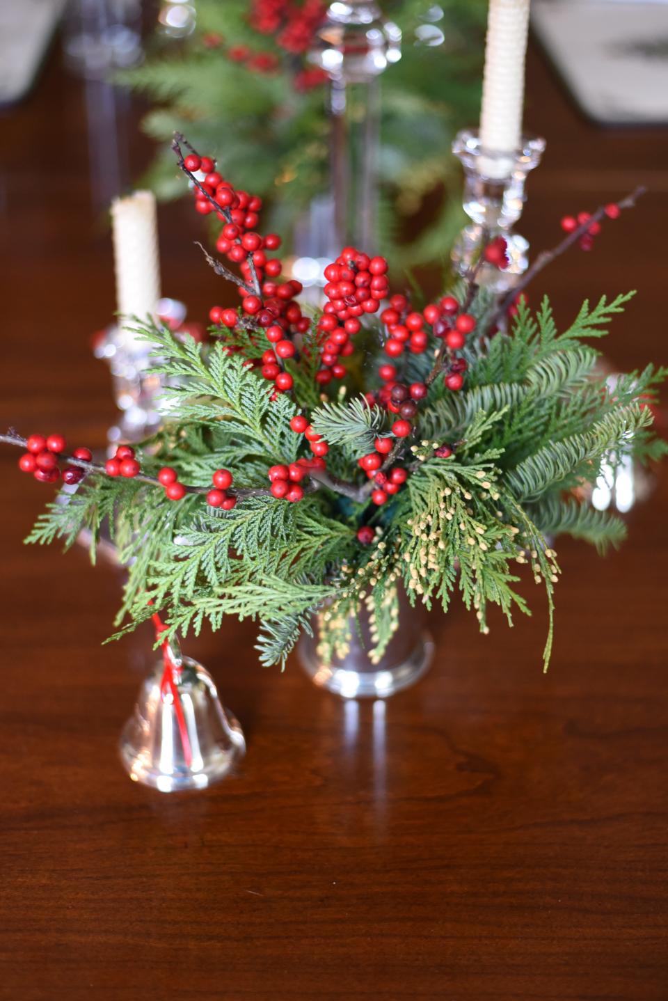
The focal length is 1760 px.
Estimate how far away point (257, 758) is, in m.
0.887
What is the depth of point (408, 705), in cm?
92.0
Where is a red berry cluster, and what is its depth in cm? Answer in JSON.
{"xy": [264, 267], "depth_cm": 82.4}
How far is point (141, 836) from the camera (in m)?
0.846
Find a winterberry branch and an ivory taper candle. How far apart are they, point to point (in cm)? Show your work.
Winterberry branch: pixel (216, 208), depth ≈ 77.8 cm
Ivory taper candle: pixel (136, 254), depth ≈ 100.1 cm
Gap in the image plane ≈ 6.1 cm
Depth gap = 100.1 − 77.8 = 22.3 cm
Distance = √(gap in the image plane² + depth gap²) = √(6.1² + 22.3²) = 23.1 cm
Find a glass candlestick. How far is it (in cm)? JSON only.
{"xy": [494, 205], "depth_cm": 93.2}
